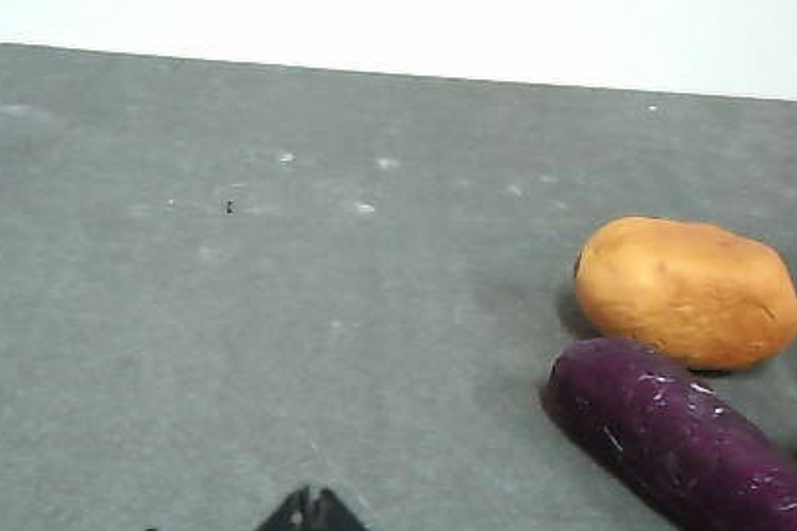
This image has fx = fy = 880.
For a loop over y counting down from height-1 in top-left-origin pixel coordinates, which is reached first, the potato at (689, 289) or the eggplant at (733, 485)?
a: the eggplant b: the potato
a
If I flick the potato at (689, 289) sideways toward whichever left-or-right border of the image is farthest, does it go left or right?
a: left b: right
a
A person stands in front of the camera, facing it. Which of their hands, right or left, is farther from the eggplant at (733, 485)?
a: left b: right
b
